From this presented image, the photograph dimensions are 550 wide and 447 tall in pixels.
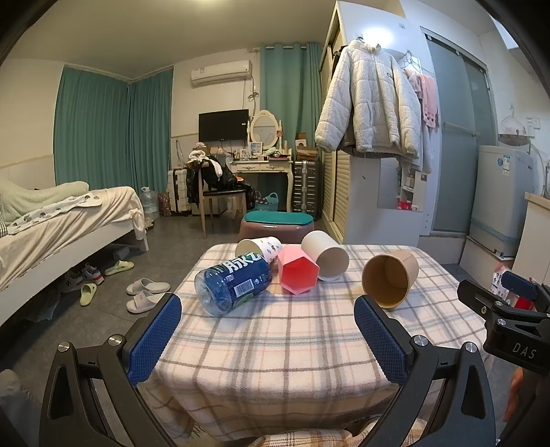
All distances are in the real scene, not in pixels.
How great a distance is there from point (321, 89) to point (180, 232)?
253.5 cm

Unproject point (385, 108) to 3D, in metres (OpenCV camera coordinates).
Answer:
(0.662, -0.713, 0.894)

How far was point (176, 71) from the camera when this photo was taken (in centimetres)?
241.8

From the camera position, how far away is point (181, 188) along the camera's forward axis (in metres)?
2.633

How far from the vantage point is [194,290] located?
1.157 feet

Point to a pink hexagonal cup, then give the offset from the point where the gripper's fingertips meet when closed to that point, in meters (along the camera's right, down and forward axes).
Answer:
(297, 273), offset (0.050, 0.027, 0.206)

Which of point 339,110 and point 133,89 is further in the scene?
point 133,89

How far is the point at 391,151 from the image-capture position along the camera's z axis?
991 millimetres

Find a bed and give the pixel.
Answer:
(62, 220)

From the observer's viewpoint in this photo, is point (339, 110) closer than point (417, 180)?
Yes

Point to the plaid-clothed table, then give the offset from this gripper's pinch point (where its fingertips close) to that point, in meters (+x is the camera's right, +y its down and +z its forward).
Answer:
(275, 344), offset (0.011, 0.103, 0.113)

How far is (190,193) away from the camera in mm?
1922

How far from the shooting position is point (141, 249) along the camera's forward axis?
1.664m

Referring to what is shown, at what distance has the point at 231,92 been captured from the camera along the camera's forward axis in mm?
2484

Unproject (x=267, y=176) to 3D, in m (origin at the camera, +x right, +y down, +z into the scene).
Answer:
(0.008, -0.751, 2.610)

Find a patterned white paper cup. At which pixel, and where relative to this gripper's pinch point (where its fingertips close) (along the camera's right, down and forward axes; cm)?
(260, 248), offset (-1.3, -1.1, 24.9)

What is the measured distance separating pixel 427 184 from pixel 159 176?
139.14 inches

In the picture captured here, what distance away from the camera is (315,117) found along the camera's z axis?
245.0 centimetres

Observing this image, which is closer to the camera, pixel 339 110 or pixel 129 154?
pixel 339 110

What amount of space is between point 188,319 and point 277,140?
267.3 centimetres

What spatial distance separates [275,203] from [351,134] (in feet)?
4.053

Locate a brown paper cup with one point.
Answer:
(390, 283)

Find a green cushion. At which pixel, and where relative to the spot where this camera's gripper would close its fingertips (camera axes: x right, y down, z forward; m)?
(277, 222), offset (0.042, -0.090, 0.758)
